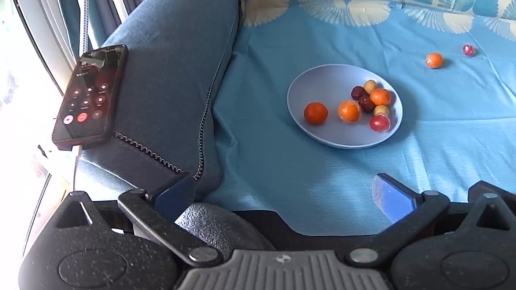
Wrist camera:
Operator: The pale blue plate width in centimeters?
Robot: 19.8 cm
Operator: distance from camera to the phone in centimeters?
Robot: 23.5 cm
